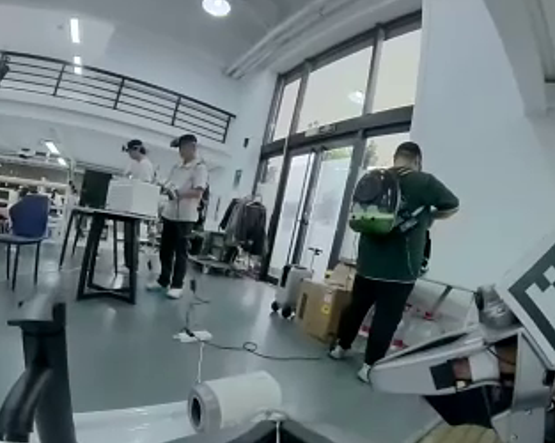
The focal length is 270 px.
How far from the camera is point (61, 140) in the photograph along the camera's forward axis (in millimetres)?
4864

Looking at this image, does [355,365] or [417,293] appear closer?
[355,365]

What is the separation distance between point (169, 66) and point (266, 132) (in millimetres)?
2597

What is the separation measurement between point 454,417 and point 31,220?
2904 mm

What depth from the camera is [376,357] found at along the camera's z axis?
4.874 feet

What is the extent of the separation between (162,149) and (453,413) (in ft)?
19.980

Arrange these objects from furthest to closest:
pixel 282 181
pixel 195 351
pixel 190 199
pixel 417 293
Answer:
1. pixel 282 181
2. pixel 190 199
3. pixel 417 293
4. pixel 195 351

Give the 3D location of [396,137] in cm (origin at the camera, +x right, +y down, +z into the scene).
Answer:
(148.5, -111.6, 333.3)

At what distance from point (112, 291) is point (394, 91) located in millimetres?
4029

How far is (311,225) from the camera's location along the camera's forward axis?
4.113m

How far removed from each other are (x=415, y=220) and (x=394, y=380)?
5.052 ft

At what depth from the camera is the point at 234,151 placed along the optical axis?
5.859 m

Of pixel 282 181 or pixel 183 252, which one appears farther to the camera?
pixel 282 181

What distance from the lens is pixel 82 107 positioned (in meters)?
4.442

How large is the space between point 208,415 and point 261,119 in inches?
226.09

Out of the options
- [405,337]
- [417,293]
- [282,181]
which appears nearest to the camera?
[405,337]

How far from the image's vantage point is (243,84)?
628.2 centimetres

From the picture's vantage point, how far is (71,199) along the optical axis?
4.593 meters

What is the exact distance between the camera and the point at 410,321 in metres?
1.714

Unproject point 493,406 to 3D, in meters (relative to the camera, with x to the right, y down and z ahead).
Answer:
(0.163, 0.125, 0.133)

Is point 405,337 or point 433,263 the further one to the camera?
point 433,263

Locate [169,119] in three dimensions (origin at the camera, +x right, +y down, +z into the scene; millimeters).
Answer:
(-2248, -2236, 5571)

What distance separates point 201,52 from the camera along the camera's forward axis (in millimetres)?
5719
